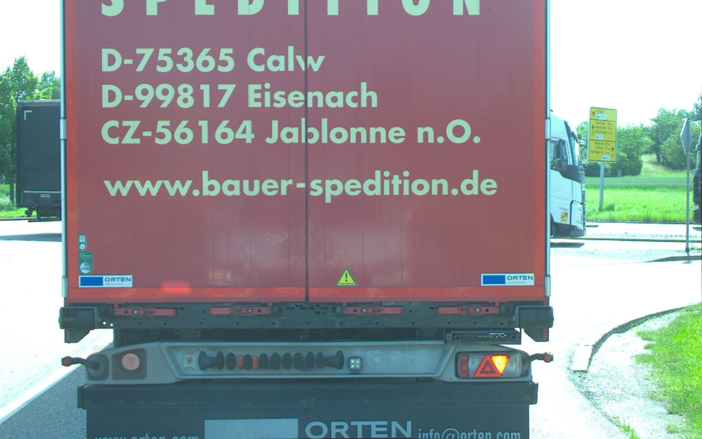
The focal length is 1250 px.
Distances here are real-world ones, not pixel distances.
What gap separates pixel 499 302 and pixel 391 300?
57 cm

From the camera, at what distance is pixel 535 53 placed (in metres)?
6.47

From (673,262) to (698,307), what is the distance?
1032cm

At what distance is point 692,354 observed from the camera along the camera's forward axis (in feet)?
39.6

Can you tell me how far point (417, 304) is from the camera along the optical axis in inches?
256

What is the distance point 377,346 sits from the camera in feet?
28.6

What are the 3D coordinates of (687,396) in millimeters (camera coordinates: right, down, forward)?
(2641, 1407, 9770)

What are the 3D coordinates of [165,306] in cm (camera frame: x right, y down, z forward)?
(-95, 47, 649)

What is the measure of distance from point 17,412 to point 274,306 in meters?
2.88

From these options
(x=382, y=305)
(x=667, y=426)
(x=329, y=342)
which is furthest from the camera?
(x=329, y=342)

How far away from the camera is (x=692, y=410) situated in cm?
906

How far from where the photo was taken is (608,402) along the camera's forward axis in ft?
31.0

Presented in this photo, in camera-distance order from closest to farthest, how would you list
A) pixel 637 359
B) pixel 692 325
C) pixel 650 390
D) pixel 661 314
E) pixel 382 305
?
pixel 382 305
pixel 650 390
pixel 637 359
pixel 692 325
pixel 661 314

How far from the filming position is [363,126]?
6547 mm

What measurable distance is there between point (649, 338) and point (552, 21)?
299 inches

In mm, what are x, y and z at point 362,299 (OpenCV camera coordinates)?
(71, 435, 6484)

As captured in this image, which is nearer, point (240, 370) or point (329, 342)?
point (240, 370)

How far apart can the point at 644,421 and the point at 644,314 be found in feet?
24.4

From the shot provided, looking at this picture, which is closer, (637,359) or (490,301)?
(490,301)

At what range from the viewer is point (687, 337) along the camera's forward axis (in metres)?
13.5

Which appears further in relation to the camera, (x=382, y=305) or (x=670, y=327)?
(x=670, y=327)

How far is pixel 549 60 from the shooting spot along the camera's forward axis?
21.2 ft

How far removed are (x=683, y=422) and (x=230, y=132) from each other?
14.1 ft
